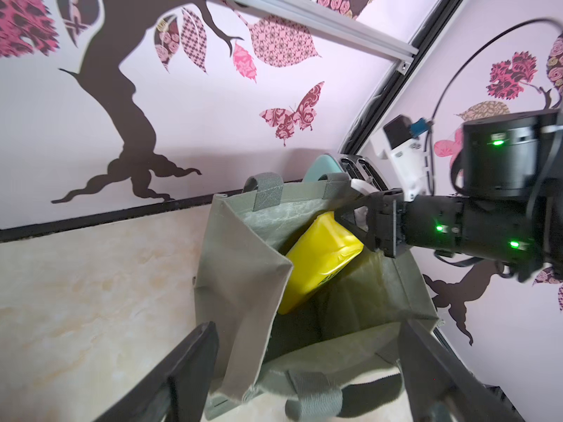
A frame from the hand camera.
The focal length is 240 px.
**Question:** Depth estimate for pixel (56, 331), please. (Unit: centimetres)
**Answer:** 38.3 cm

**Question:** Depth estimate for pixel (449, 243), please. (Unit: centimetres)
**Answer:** 22.4 cm

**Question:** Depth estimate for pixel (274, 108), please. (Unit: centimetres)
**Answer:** 54.7 cm

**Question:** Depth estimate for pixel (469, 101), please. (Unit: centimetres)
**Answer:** 51.3 cm

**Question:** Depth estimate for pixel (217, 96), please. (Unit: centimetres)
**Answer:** 46.0 cm

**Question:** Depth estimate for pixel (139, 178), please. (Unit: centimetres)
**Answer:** 51.4 cm

